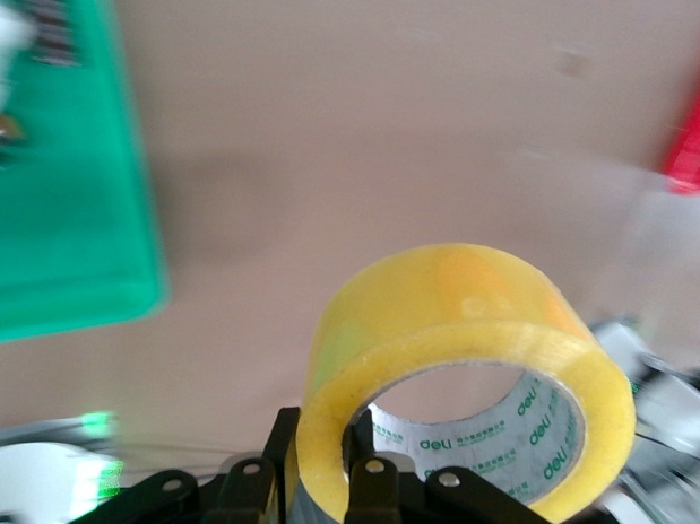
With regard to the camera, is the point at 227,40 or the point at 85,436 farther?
the point at 85,436

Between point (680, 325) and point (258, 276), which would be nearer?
point (258, 276)

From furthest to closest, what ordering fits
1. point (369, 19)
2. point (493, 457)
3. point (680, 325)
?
point (680, 325), point (369, 19), point (493, 457)

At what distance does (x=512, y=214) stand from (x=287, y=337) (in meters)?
0.37

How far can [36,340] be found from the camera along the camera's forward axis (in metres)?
0.48

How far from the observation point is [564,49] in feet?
1.73

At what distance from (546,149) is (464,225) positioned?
0.15 m

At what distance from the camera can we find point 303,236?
0.53 m

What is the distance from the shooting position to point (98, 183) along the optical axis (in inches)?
16.33

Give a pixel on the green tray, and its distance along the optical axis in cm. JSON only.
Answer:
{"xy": [79, 228], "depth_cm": 43.1}

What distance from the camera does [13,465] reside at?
523 mm

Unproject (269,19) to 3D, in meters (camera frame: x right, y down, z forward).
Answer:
(-0.073, -0.220, 0.398)

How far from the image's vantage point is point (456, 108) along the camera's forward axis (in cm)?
51.7

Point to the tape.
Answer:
(461,365)

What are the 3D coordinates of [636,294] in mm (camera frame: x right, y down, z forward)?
(599, 68, 906)

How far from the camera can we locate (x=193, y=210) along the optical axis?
1.529ft

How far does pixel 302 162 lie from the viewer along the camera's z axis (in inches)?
19.01

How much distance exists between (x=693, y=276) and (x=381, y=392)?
3.673 ft

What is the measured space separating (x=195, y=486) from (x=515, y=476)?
117mm
